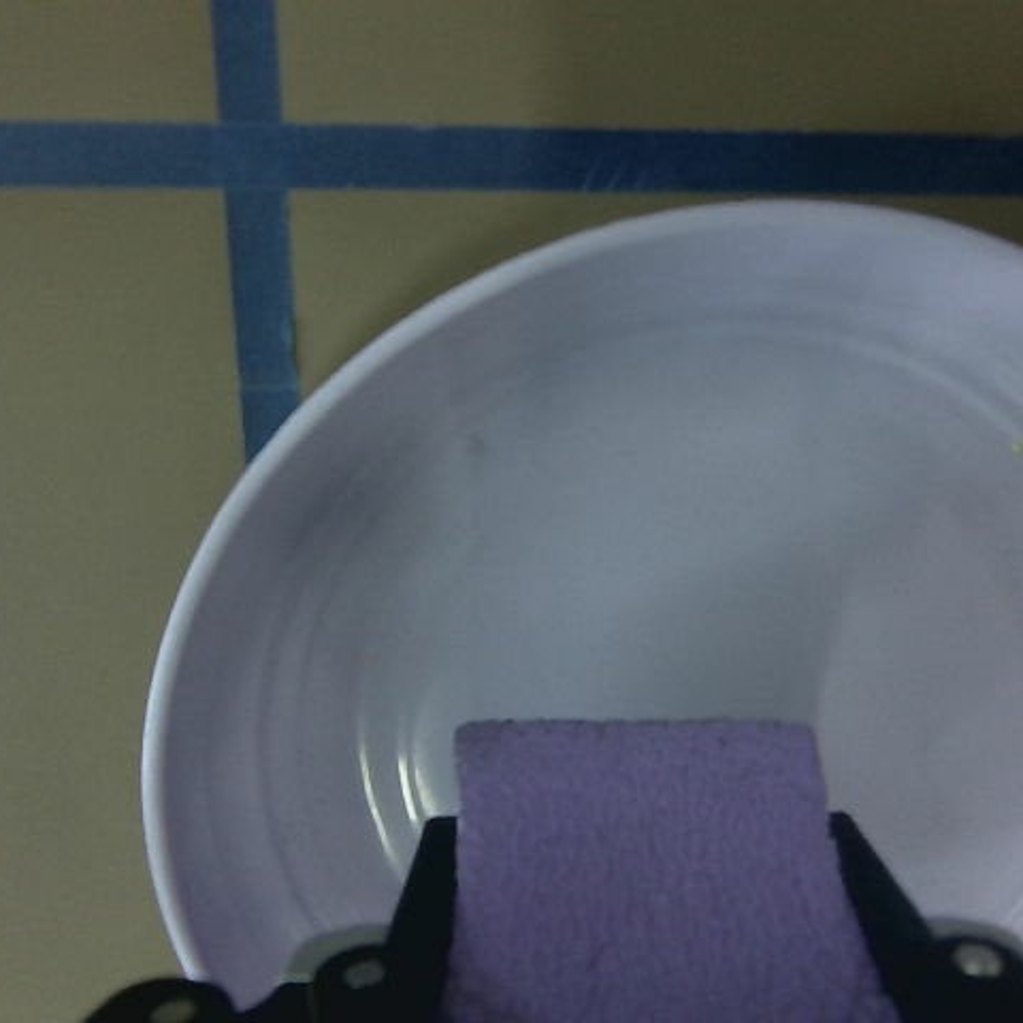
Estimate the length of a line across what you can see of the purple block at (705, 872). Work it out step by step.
True size ≈ 4.7 cm
Edge pixels: (459, 872), (838, 872)
Size in pixels = 838 − 459 = 379 px
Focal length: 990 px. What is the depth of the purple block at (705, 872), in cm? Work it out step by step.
Distance from the camera = focal length × true size / size in pixels = 990 × 4.7 / 379 = 12.3 cm
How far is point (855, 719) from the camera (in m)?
0.191
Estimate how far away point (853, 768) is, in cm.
19.4
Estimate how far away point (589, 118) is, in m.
0.162
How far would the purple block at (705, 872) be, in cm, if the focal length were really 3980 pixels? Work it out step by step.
Distance from the camera = focal length × true size / size in pixels = 3980 × 4.7 / 379 = 49.4 cm
